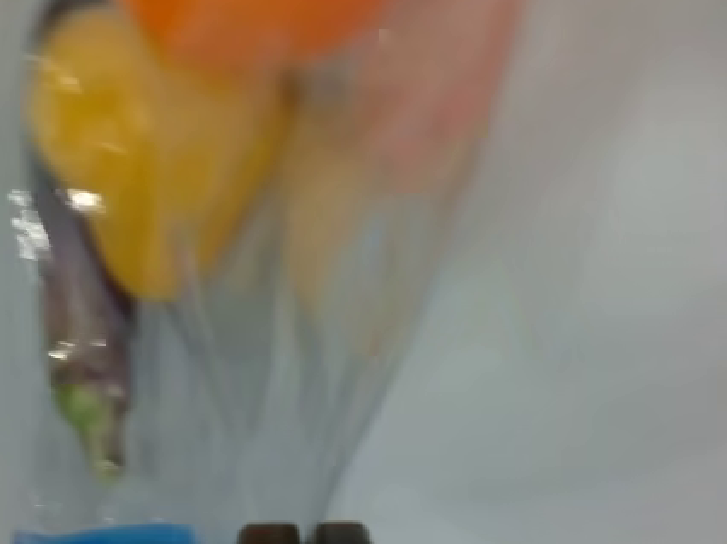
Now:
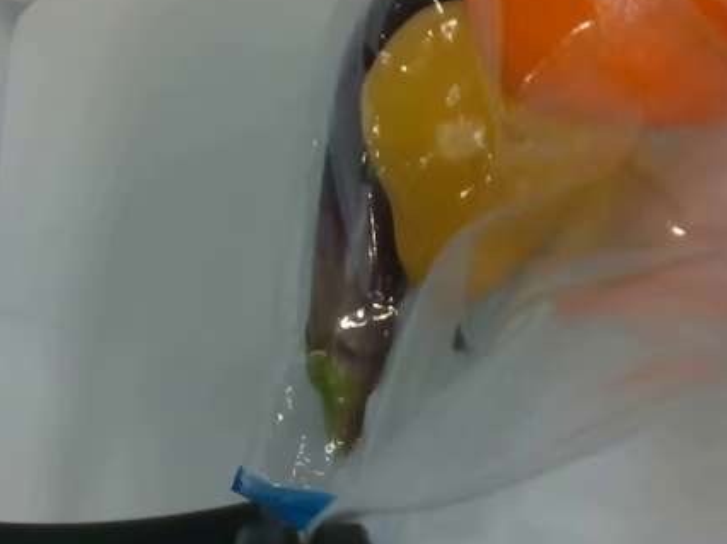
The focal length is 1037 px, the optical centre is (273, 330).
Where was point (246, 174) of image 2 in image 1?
[17, 245]
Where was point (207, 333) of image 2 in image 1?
[6, 412]
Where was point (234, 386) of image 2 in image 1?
[38, 462]
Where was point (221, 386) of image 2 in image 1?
[26, 464]
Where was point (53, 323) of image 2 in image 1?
out of view
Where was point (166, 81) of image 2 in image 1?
out of view
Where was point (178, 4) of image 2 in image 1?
out of view
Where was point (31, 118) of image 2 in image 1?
out of view
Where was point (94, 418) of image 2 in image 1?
out of view
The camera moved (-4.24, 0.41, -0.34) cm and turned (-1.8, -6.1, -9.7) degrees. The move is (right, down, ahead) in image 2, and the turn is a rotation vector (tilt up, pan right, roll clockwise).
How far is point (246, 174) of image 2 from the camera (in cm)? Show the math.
Match in image 1: (17, 245)
Lens distortion: small
Corrected for the turn = (17, 245) rotated by (1.8, 6.1, 9.7) degrees = (151, 182)
Parallax in x = 151 - 246 = -95 px
Pixels from centre = 151 - 273 = -122 px
Depth = (focal length * move right - pixels from centre * move ahead) / parallax = (1037 * (-4.24) - (-122) * (-0.34)) / (-95) = (-4396.88 - 41.48) / (-95) = -4438.36 / (-95) = 46.7 cm
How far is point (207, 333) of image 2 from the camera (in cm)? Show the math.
Match in image 1: (6, 412)
Lens distortion: small
Corrected for the turn = (6, 412) rotated by (1.8, 6.1, 9.7) degrees = (114, 342)
Parallax in x = 114 - 207 = -93 px
Pixels from centre = 114 - 273 = -159 px
Depth = (focal length * move right - pixels from centre * move ahead) / parallax = (1037 * (-4.24) - (-159) * (-0.34)) / (-93) = (-4396.88 - 54.06) / (-93) = -4450.94 / (-93) = 47.9 cm
